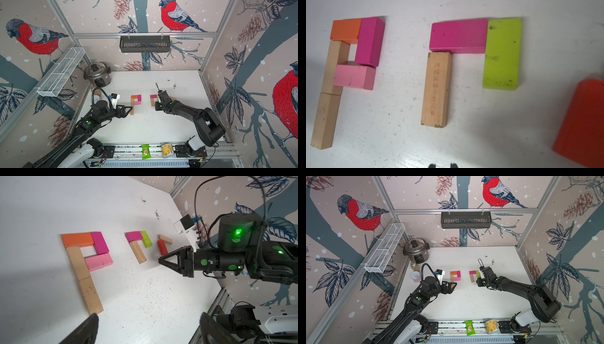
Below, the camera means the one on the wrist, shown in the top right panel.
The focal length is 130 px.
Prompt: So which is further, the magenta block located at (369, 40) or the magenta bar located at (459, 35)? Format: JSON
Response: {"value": "magenta block"}

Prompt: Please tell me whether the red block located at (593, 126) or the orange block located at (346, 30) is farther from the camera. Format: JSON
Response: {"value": "orange block"}

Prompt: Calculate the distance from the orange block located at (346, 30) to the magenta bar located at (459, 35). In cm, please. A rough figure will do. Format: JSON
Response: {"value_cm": 17}

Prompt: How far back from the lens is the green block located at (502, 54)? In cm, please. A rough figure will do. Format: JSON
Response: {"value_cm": 12}

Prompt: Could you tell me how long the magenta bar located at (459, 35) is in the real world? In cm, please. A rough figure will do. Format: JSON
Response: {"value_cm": 6}

